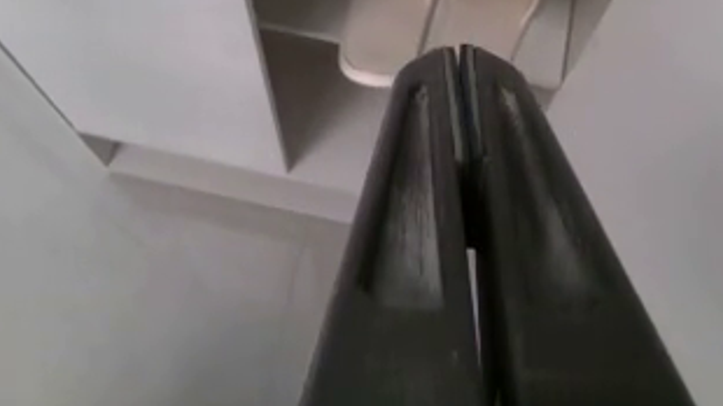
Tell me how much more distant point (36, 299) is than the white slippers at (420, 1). about 40.2cm
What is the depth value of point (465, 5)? about 71.1cm
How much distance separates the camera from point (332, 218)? about 113.2cm
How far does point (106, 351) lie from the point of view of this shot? about 110.0cm
